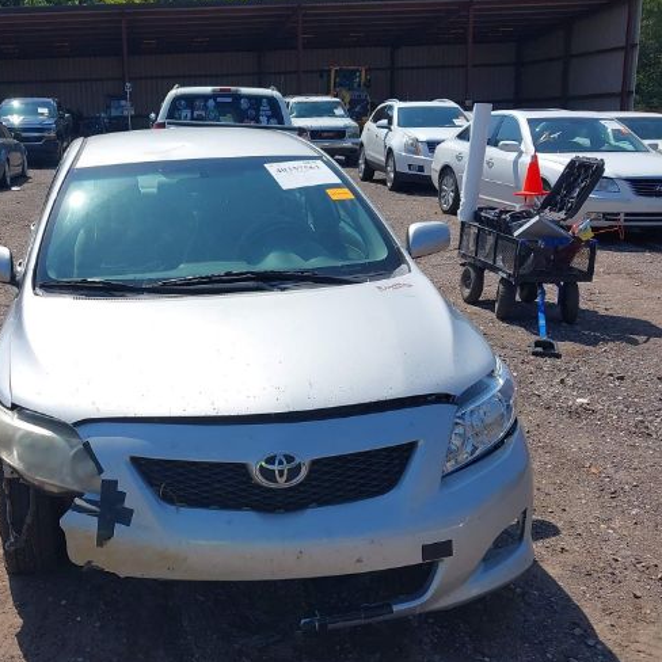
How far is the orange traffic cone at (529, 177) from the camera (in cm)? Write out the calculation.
Edges: (536, 154), (520, 196)
Real size: about 38.0 cm
Apparent size = sqrt((536 - 520)^2 + (196 - 154)^2) = 45 px
Focal length: about 930 px
Depth = focal length * real size / apparent size = 930 * 38.0 / 45 = 785.3 cm
